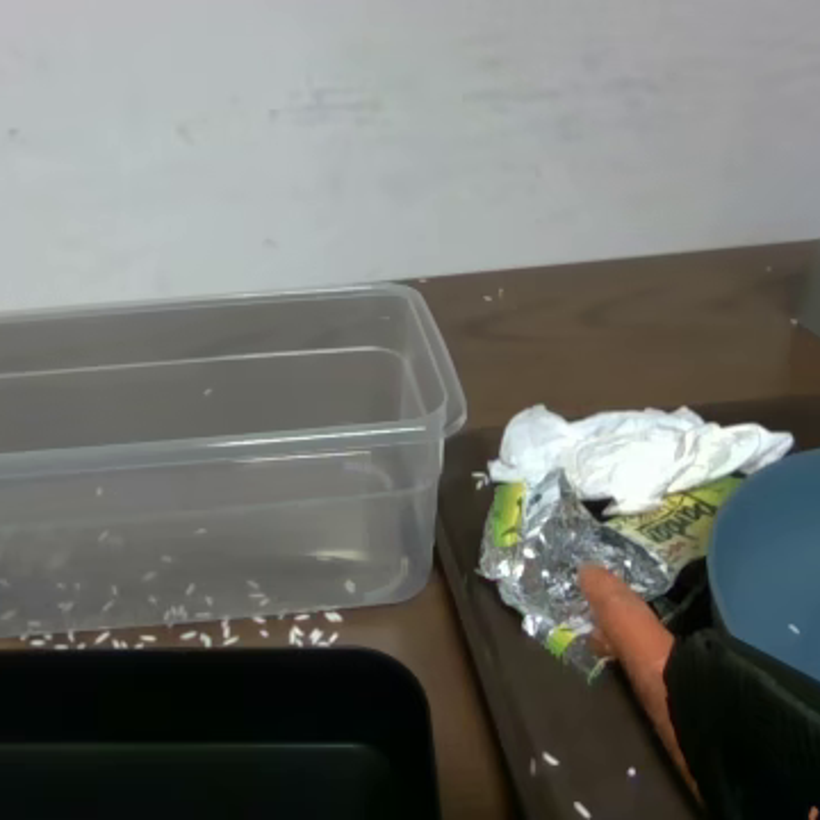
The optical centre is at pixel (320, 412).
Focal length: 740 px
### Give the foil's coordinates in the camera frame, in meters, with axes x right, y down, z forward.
0.094, 0.062, 0.306

